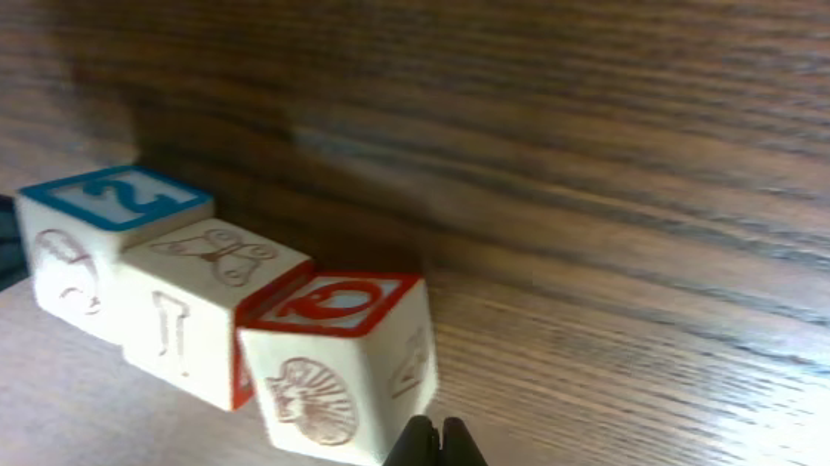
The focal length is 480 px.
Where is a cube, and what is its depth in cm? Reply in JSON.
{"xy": [93, 213], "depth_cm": 10.5}
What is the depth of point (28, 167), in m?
0.147
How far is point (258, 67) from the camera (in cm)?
10.6
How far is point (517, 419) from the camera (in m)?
0.116
